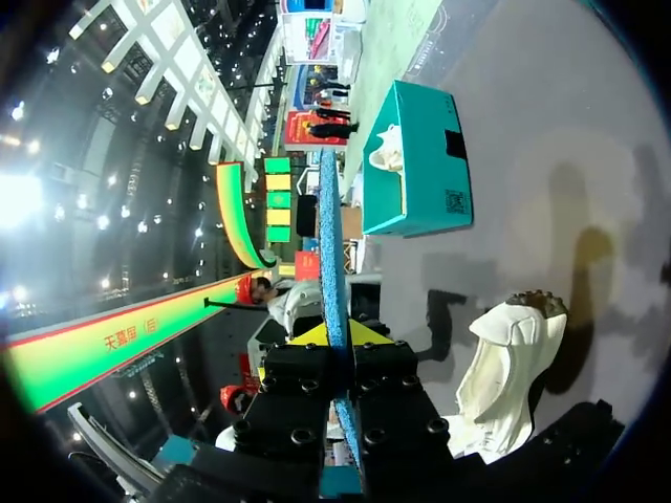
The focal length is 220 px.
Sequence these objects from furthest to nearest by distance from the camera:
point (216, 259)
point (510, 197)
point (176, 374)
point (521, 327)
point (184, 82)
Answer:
point (216, 259), point (176, 374), point (184, 82), point (510, 197), point (521, 327)

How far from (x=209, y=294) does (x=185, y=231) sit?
2.214m

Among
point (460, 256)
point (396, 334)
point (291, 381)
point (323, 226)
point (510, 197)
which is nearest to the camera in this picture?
point (291, 381)

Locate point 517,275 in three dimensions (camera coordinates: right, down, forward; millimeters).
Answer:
(252, 49, 239)

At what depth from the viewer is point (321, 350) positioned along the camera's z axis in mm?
84

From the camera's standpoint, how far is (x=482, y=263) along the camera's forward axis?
1.063 feet

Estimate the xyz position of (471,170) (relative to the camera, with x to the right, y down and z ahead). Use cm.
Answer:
(24.6, -13.2, 35.0)

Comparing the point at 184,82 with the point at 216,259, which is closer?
the point at 184,82

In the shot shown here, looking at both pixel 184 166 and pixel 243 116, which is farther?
pixel 243 116

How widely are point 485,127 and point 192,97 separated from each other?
7.065 m

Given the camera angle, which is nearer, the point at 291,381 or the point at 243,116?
the point at 291,381

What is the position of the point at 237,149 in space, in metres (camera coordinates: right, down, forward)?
(-3.720, -3.320, 6.960)

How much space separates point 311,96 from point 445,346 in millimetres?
8089

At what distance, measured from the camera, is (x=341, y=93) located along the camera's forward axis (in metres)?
6.099

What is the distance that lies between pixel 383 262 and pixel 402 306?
280 millimetres

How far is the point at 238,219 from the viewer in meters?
6.821

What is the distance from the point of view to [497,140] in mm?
266

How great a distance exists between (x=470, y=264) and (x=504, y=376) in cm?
24.0

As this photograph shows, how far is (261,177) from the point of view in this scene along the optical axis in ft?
24.276

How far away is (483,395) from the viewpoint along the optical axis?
17.5 centimetres

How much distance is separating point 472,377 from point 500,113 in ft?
1.267

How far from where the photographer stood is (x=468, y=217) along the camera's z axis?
35.2 cm

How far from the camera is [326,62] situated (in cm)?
530.6
